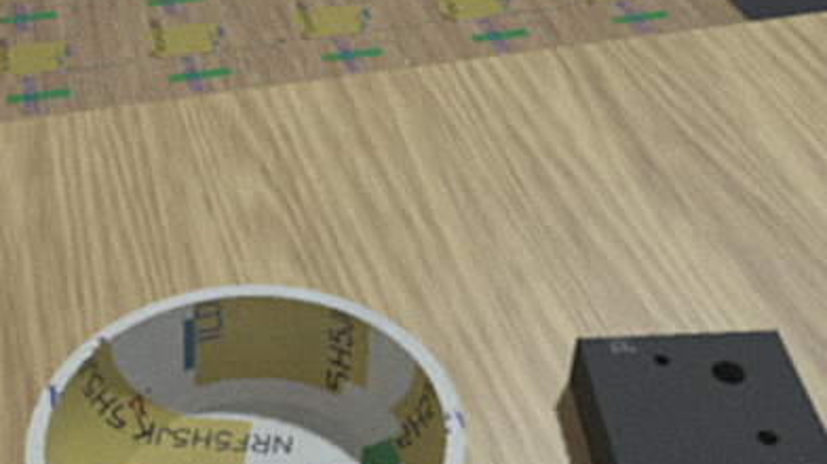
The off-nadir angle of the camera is 52°.
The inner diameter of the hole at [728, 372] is 0.3 inches.
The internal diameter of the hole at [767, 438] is 0.2 inches.
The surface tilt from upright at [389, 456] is 49°.
